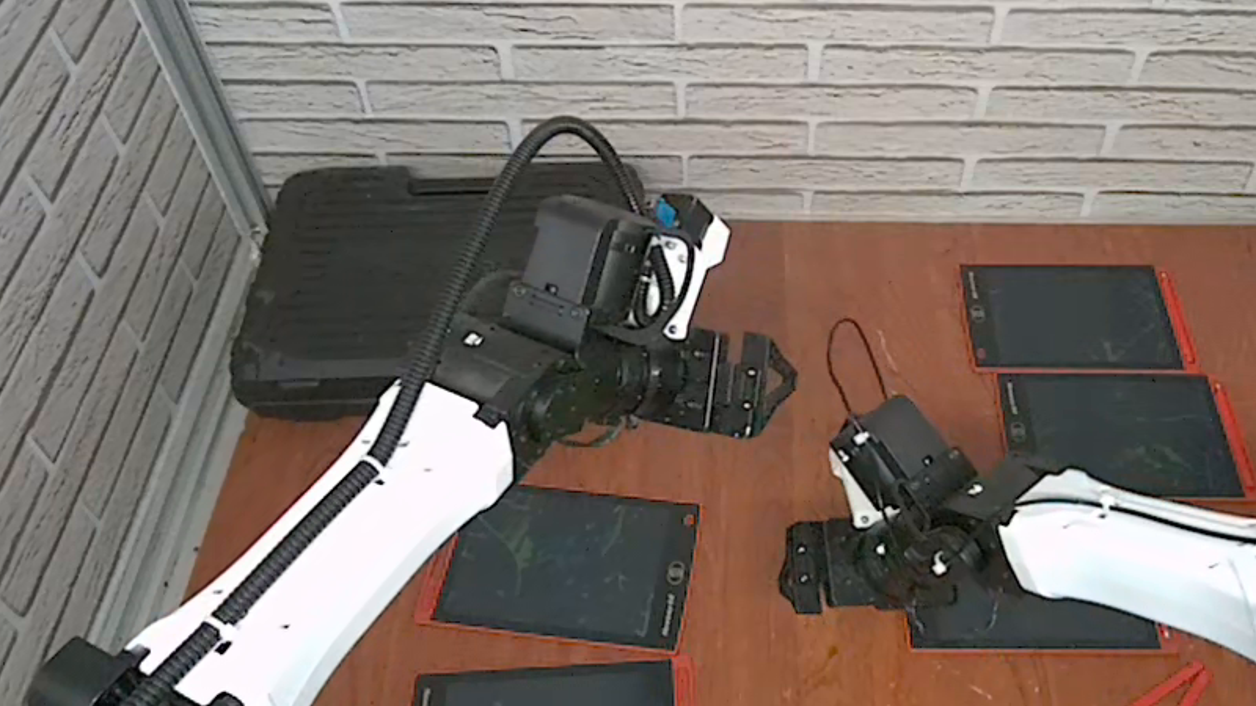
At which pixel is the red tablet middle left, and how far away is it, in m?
(620, 571), 0.967 m
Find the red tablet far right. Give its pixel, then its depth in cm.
(1019, 312), 115.8 cm
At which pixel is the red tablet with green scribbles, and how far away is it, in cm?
(1184, 429), 107.2 cm
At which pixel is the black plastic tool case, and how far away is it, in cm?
(355, 272), 108.7 cm
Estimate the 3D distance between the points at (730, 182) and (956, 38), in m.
0.28
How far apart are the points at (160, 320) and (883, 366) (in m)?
0.69
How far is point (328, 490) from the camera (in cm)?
50.7
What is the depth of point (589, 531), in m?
0.99
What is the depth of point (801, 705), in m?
0.90
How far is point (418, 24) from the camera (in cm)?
108.3
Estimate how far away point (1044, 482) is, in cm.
67.2
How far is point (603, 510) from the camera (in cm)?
100.6
